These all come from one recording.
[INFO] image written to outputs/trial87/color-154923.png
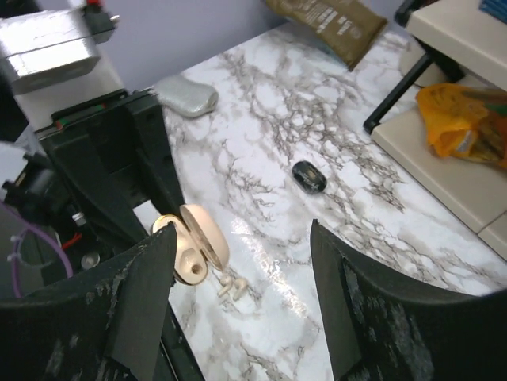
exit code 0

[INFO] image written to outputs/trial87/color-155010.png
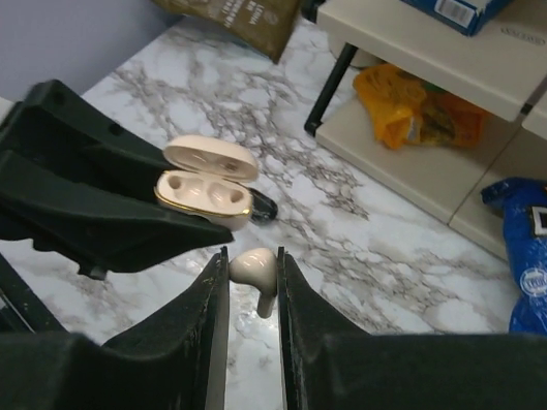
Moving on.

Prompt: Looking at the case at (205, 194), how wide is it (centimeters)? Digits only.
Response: 4.6

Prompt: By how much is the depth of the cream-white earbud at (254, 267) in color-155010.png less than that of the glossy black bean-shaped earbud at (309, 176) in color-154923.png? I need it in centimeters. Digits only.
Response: 38.4

